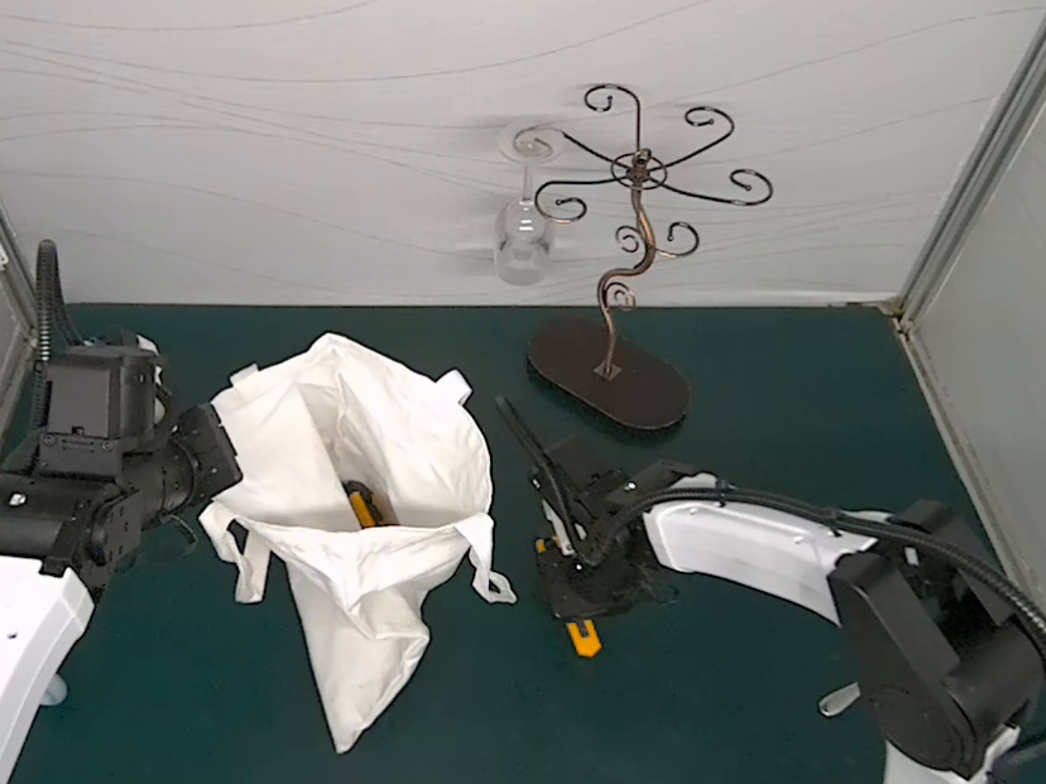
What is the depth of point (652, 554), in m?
0.699
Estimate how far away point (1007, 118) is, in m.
1.031
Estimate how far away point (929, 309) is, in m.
1.251
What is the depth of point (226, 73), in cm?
101.2
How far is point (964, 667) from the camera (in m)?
0.512
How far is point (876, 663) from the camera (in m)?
0.517
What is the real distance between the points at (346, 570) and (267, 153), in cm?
58.7
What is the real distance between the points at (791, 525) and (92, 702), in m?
0.670
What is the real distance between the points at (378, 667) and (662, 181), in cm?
54.5
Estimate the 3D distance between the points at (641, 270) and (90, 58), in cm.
63.8
